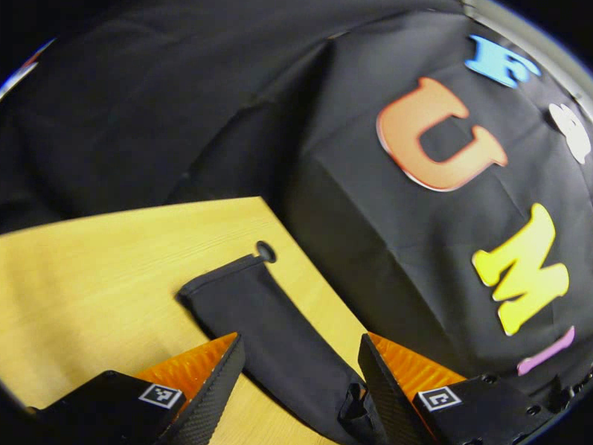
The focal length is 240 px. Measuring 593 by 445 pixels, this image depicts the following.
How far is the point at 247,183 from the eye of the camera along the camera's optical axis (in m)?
0.648

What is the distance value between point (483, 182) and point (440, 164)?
0.123 meters

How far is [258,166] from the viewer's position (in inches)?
24.50

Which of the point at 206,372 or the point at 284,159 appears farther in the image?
the point at 284,159

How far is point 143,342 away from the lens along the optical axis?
0.549 feet

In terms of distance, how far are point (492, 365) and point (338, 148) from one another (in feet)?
2.983

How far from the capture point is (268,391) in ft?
0.735

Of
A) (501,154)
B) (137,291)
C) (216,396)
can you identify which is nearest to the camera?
(216,396)

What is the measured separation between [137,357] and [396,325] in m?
0.615

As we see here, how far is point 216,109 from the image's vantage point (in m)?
0.541

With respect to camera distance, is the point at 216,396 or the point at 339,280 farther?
the point at 339,280

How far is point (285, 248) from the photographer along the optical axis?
546 millimetres

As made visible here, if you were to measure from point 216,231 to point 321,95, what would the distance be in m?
0.437

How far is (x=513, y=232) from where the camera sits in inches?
16.34

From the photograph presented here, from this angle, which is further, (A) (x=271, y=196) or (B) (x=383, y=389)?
(A) (x=271, y=196)

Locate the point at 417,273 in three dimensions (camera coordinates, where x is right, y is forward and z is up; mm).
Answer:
(292, 511, -135)

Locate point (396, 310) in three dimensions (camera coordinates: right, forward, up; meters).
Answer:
(0.262, 0.545, -0.259)

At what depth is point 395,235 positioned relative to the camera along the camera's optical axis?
1.694ft

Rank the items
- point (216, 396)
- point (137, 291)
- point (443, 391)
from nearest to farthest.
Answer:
1. point (443, 391)
2. point (216, 396)
3. point (137, 291)

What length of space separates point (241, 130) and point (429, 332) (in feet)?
2.686

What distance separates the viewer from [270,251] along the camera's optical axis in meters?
0.482

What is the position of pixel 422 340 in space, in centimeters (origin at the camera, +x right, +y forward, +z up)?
(36.1, 53.0, -37.5)

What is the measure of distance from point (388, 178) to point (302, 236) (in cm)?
26.5
